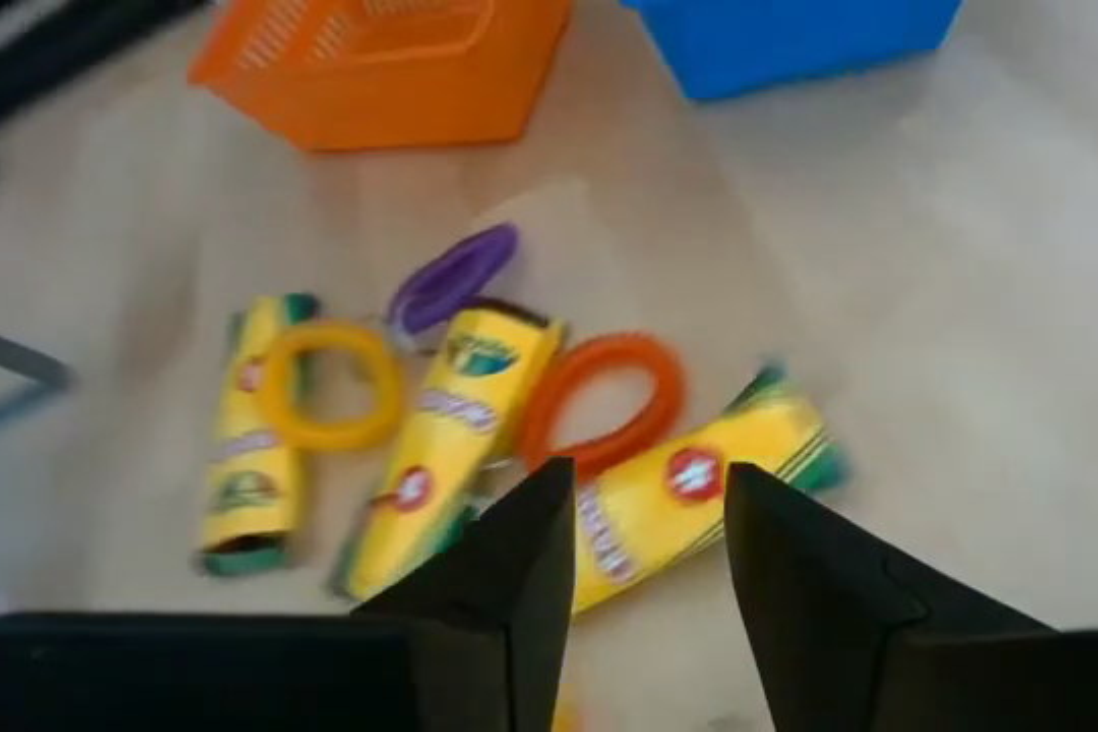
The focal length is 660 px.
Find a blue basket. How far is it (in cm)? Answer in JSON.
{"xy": [737, 43], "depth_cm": 21.8}
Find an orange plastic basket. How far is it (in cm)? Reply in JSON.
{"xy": [358, 74], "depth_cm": 26.0}
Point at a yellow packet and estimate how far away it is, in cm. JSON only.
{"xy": [651, 505], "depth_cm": 16.7}
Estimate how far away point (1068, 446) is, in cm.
16.3
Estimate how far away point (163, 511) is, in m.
0.261
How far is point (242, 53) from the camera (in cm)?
30.6
